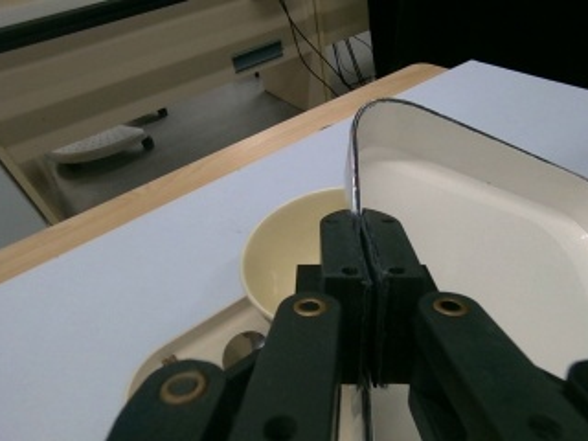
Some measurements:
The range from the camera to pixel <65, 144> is 1.320 metres.
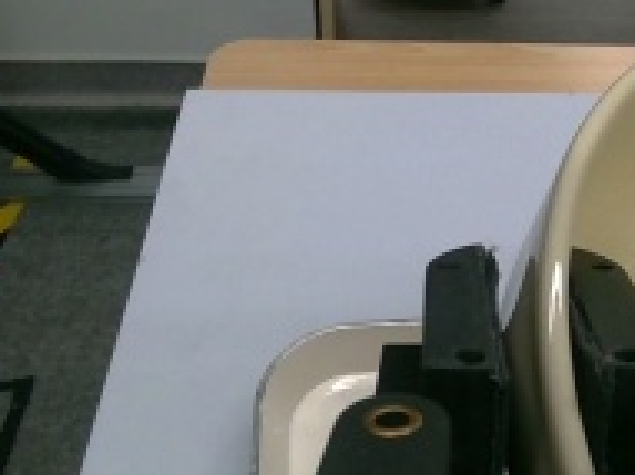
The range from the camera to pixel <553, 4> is 1.791 metres.
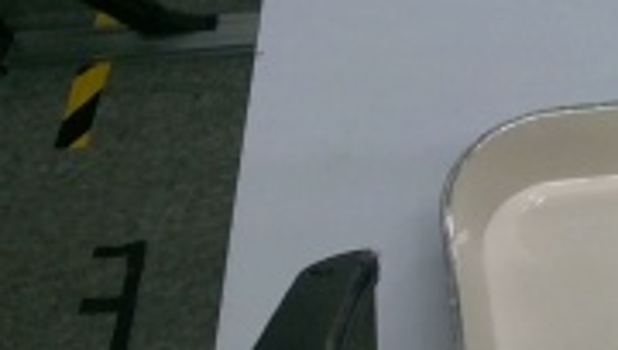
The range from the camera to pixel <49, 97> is 1.267 metres.
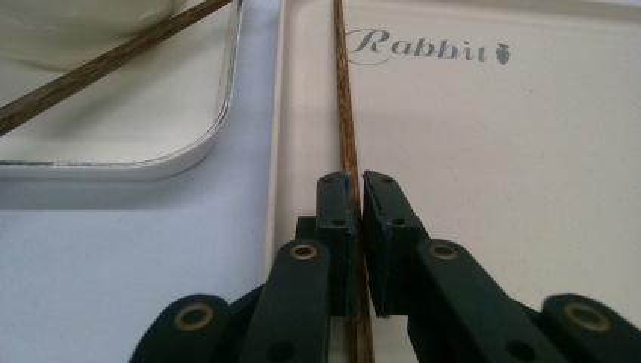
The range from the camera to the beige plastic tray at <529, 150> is 0.147 metres.
